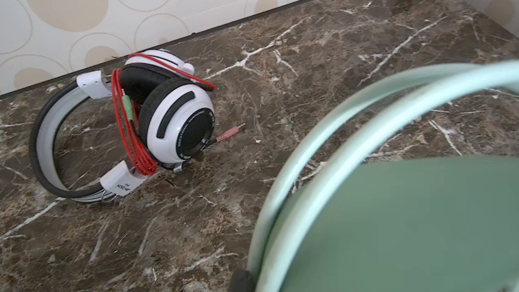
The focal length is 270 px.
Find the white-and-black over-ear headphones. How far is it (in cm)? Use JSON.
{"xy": [169, 111], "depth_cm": 30.2}
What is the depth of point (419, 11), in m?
0.553
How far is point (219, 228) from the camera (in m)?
0.328
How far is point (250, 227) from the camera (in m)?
0.329
